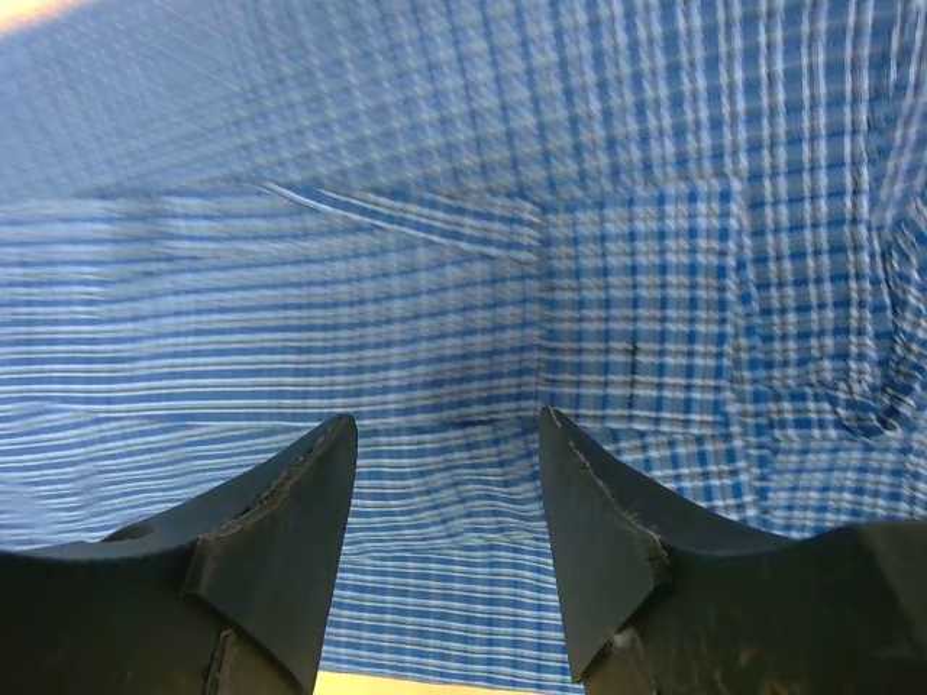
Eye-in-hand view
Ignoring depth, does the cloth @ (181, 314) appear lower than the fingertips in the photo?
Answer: No
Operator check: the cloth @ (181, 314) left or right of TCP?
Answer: Left
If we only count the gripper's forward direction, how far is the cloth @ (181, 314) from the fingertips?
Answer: Roughly 5.2 cm
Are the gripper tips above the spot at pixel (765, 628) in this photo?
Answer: Yes
